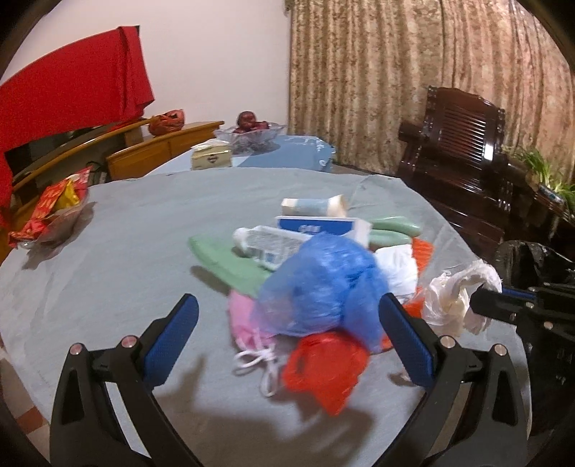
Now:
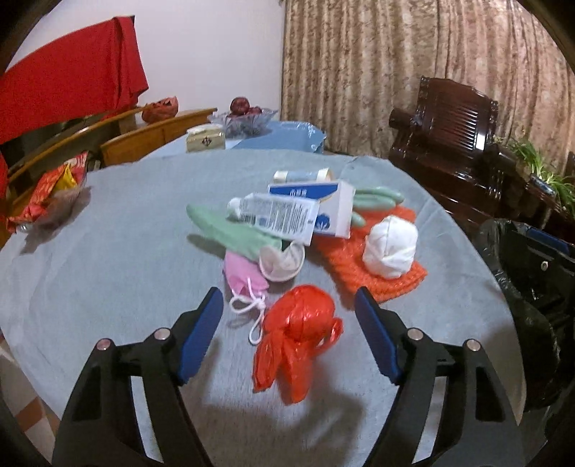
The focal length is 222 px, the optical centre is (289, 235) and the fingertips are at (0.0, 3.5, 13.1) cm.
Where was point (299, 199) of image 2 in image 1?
[310, 236]
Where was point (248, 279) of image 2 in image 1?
[257, 328]
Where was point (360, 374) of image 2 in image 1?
[371, 395]
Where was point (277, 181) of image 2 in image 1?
[286, 210]
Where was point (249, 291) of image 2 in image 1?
[257, 341]
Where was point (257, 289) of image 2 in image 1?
[265, 337]
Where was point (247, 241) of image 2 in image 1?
[254, 281]
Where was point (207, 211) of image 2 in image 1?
[212, 242]
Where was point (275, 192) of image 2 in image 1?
[284, 226]
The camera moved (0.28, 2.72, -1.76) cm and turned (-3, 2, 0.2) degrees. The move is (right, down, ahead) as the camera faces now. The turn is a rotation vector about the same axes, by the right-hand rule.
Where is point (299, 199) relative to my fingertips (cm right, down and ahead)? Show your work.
In image 1: (310, 236)
Lens distortion: small
With the camera's turn undone = (310, 236) rotated by (3, -2, -0.2) degrees = (302, 224)
Shift in y = 224 - 199 = 25 px
Pixels from centre = 224 - 235 = -11 px
Depth = (focal length × move down - pixels from centre × move ahead) / shift = (222 × 2.72 - (-11) × (-1.76)) / 25 = (603.84 - 19.36) / 25 = 584.48 / 25 = 23.4 cm
Right of the camera = (x - centre x) × depth / focal length = (299 - 289) × 23.4 / 222 = 1.1 cm
Down from the camera = (y - centre y) × depth / focal length = (199 - 235) × 23.4 / 222 = -3.8 cm
From the fingertips = (right, down, depth) - fingertips = (1.1, -3.8, 23.4) - (0.0, 3.5, 13.1) = (1.1, -7.3, 10.3) cm
Is that point where the fingertips would close? no
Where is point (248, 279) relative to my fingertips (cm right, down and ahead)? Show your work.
In image 1: (257, 328)
Lens distortion: too large to triangulate
Estimated depth ≈ 18.9 cm
Right of the camera = (x - centre x) × depth / focal length = (248 - 289) × 18.9 / 222 = -3.5 cm
Down from the camera = (y - centre y) × depth / focal length = (279 - 235) × 18.9 / 222 = 3.7 cm
From the fingertips = (right, down, depth) - fingertips = (-3.5, 3.7, 18.9) - (0.0, 3.5, 13.1) = (-3.5, 0.2, 5.8) cm
Is that point where the fingertips would close? no
